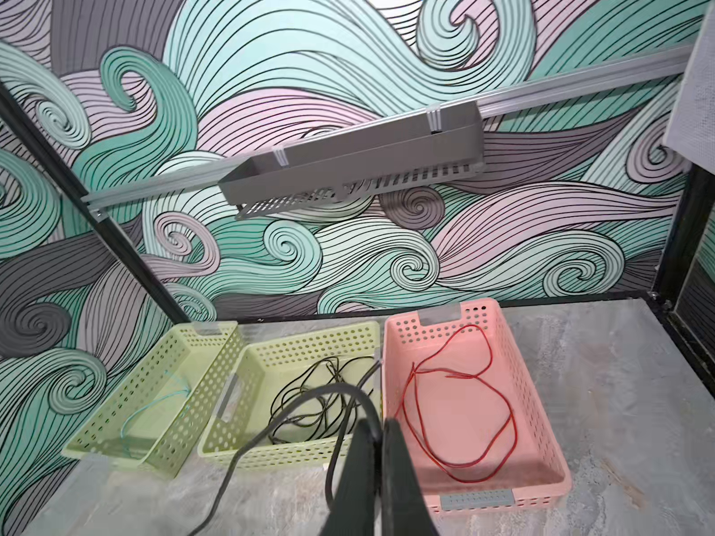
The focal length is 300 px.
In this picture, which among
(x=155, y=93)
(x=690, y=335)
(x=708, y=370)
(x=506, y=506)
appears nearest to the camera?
(x=506, y=506)

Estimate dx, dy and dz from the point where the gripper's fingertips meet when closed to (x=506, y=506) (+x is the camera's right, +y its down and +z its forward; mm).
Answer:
(172, 214, 254)

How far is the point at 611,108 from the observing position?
0.432 meters

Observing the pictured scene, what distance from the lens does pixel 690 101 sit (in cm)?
35.0

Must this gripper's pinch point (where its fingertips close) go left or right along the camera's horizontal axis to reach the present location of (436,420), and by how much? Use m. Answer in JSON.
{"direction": "right", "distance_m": 0.127}

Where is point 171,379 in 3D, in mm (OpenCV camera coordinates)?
(-431, 241, 726)

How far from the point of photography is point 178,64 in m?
0.542

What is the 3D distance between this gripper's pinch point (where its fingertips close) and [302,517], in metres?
0.454

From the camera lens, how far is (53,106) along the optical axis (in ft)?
2.093

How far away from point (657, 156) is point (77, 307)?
1.160 metres

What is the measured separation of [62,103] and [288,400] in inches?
28.11

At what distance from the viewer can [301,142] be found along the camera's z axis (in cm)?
55.3

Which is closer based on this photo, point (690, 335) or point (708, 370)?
point (708, 370)

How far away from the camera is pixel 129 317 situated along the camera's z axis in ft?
2.649

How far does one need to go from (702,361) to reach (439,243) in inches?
17.71

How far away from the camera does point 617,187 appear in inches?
19.27

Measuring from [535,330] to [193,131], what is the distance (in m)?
0.762

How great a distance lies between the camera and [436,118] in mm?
470

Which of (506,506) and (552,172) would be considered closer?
(506,506)

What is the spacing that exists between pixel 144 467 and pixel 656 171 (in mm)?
969

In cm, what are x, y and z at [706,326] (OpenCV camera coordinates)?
(55.1, 8.6, 44.4)

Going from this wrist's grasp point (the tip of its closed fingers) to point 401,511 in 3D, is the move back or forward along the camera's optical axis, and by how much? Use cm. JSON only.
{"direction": "back", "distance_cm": 3.4}

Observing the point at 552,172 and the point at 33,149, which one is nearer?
the point at 552,172

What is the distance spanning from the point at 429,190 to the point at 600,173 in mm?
285

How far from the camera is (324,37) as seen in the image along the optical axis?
47.0cm

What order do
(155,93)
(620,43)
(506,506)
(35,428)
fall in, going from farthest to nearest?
1. (35,428)
2. (155,93)
3. (620,43)
4. (506,506)

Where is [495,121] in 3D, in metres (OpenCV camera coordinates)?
(0.228, -0.224, 0.480)
